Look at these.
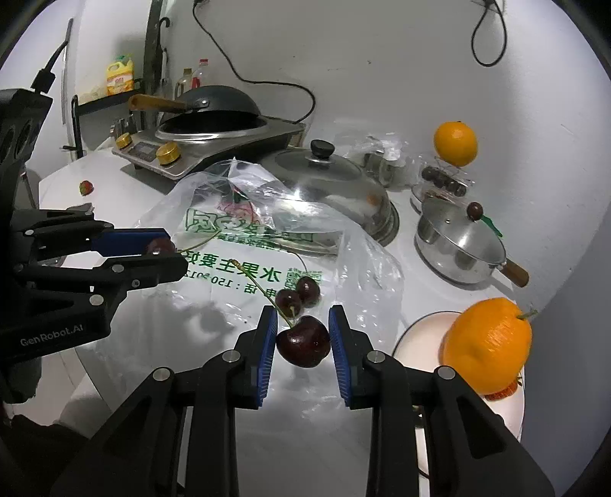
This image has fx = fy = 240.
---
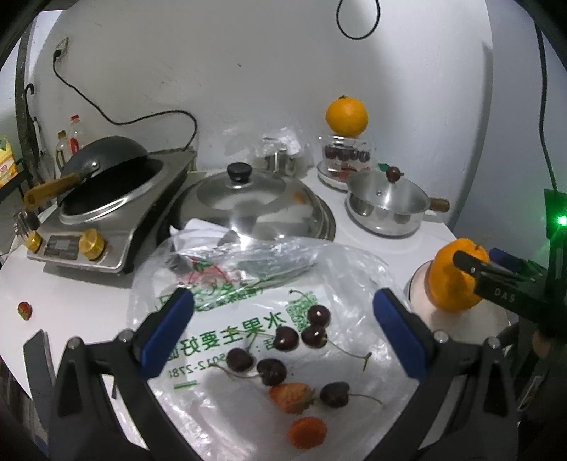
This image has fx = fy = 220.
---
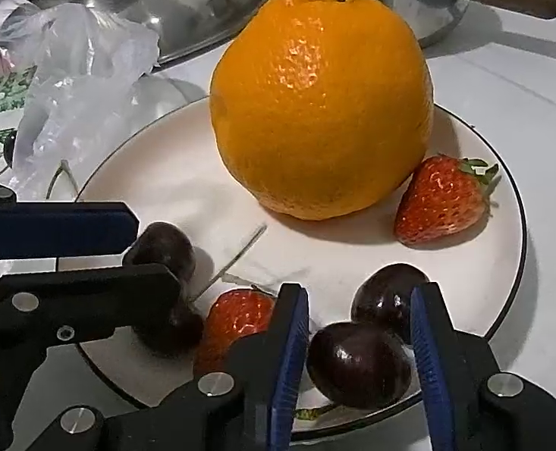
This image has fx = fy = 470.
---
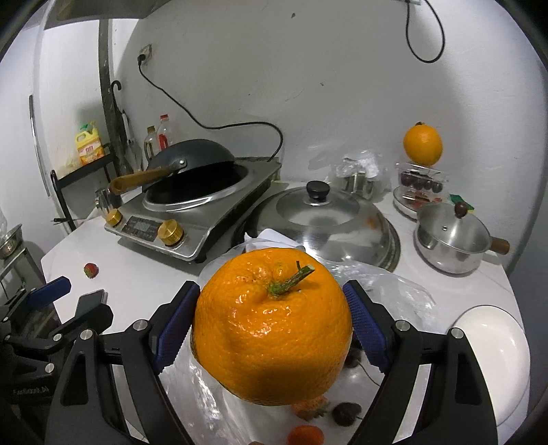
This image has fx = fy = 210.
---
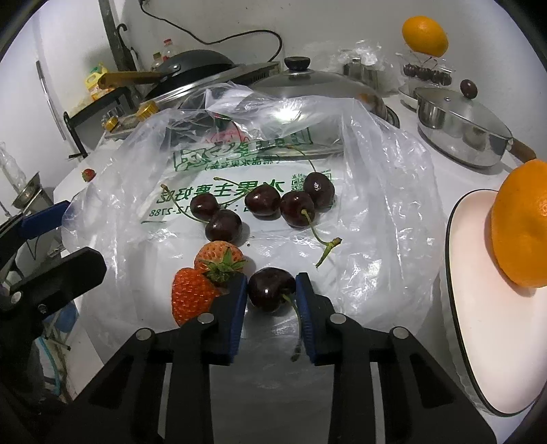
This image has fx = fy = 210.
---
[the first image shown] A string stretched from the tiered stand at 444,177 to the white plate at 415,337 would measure 35 centimetres.
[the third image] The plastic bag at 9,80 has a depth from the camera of 34 centimetres.
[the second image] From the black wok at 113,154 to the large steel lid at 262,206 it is 38 centimetres.
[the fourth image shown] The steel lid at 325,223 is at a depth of 33 centimetres.
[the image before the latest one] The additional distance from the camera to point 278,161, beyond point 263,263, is 55 centimetres.
